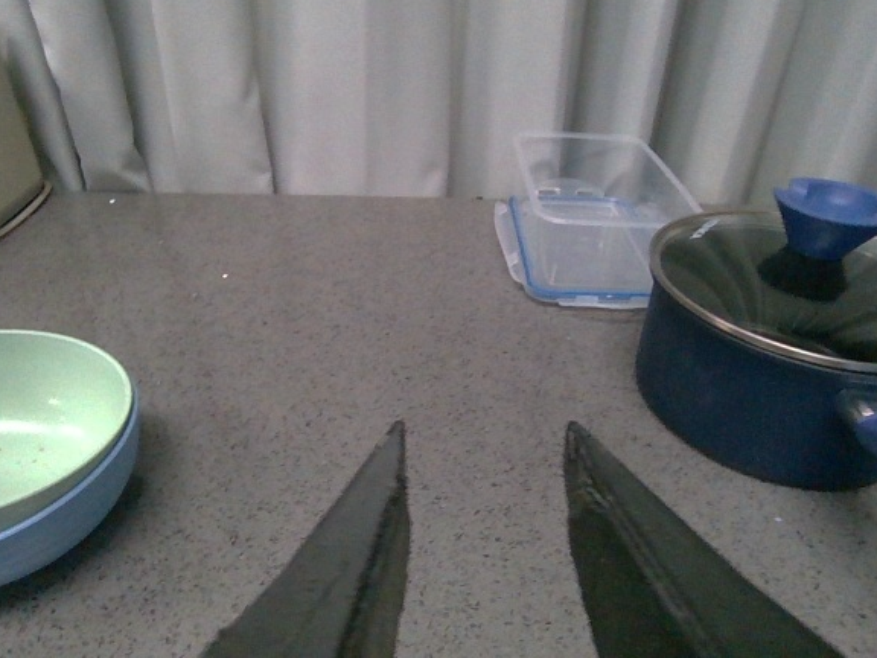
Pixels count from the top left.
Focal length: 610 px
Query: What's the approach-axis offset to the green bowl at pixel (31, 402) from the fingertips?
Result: 192 mm ahead.
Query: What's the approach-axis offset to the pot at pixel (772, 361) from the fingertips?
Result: 169 mm ahead.
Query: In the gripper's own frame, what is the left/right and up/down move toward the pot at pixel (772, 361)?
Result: In the gripper's frame, pointing the fingers straight at the pot at pixel (772, 361) calls for a shift of 166 mm to the right and 107 mm down.
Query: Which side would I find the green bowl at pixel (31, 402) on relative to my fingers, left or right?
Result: Confirmed: left.
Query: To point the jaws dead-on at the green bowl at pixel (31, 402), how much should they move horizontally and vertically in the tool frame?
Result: The gripper should go 233 mm to the left and 154 mm down.
